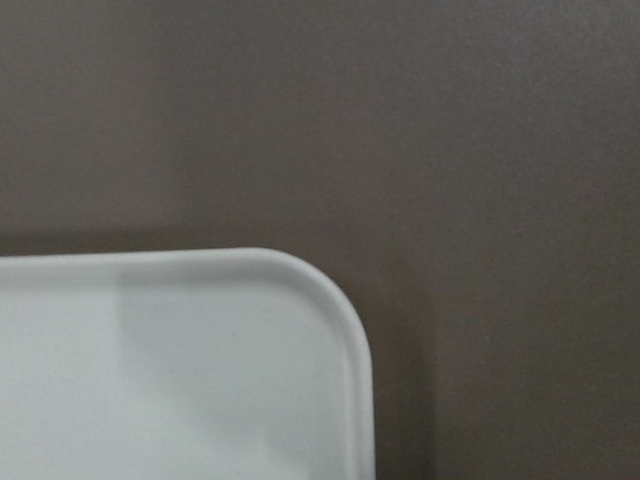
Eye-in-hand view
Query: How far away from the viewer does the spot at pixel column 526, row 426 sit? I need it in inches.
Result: Around 5.9 inches.
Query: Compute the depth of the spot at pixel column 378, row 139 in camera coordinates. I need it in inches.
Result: Around 6.2 inches.
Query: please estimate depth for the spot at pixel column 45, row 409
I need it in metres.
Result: Around 0.175 metres.
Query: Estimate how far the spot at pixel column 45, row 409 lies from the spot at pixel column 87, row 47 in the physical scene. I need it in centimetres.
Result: Around 11.9 centimetres.
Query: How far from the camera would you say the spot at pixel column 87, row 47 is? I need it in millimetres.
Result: Around 178 millimetres.
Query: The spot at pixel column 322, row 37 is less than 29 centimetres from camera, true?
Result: Yes.
